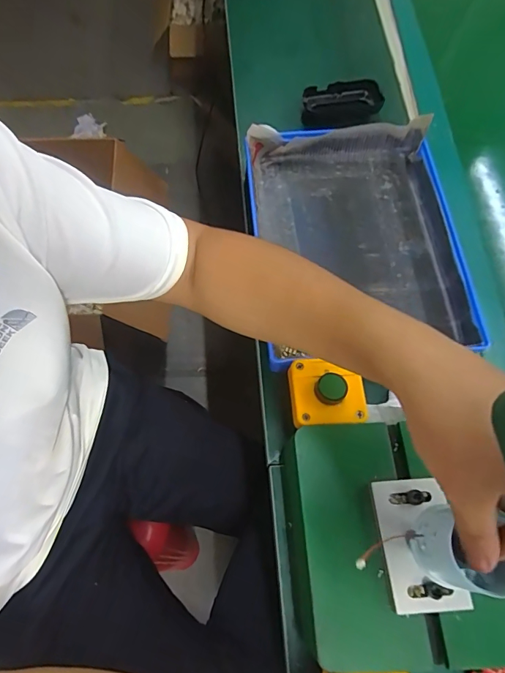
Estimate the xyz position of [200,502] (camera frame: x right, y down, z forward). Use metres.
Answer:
(-0.072, 0.227, 0.546)

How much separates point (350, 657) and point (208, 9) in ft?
6.258

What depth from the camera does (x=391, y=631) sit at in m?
0.323

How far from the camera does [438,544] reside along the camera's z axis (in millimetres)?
271

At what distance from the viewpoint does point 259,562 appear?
0.495 meters

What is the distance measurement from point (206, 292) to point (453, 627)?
33.0cm

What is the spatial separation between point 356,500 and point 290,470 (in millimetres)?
82

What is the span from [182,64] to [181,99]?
11.0cm

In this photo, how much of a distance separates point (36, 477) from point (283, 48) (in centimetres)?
81.9

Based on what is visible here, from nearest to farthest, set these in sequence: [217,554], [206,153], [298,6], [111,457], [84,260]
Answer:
[84,260] < [111,457] < [298,6] < [217,554] < [206,153]

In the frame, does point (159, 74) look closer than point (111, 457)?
No

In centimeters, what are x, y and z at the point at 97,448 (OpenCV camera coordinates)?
(-20.3, 14.7, 51.7)

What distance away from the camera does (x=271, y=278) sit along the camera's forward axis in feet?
1.081

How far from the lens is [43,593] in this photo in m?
0.427

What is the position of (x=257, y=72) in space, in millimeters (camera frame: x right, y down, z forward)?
(4, -489, 831)

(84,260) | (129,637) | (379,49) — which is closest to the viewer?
(84,260)

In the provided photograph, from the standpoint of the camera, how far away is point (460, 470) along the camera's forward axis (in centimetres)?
23.1

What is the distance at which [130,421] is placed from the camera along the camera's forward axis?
0.545m

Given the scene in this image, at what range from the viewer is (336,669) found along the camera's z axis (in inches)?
12.09

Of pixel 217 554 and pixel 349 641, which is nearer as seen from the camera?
pixel 349 641

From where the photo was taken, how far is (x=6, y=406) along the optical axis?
1.094 ft

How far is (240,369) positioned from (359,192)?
0.880 metres

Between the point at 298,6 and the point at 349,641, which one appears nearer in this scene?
the point at 349,641
